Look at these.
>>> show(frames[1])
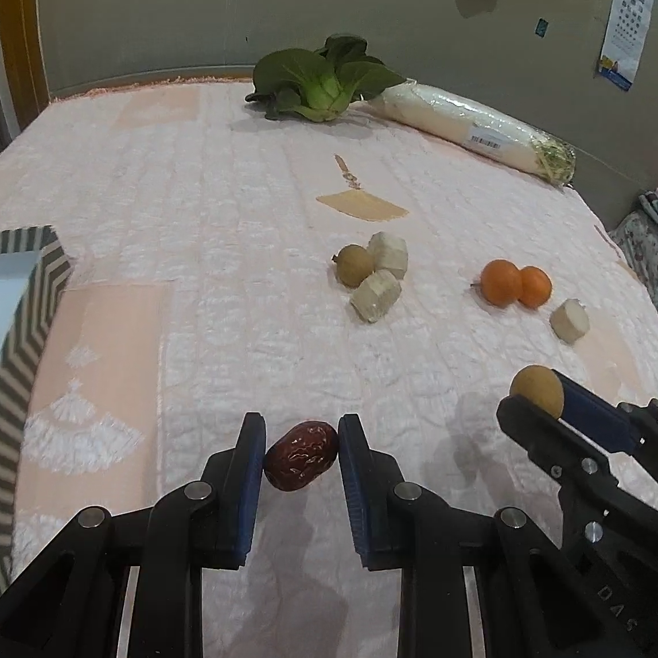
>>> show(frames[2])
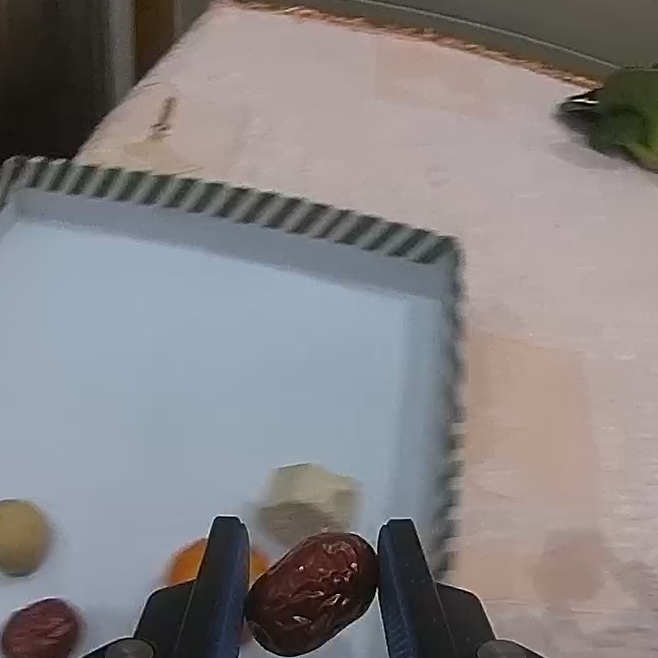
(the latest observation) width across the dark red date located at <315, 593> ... 0.02 metres
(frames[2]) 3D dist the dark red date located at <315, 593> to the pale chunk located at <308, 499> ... 0.08 metres
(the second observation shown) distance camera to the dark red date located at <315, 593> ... 0.11 metres
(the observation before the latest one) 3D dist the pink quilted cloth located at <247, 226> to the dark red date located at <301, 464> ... 0.18 metres
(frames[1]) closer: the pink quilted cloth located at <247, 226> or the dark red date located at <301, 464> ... The dark red date
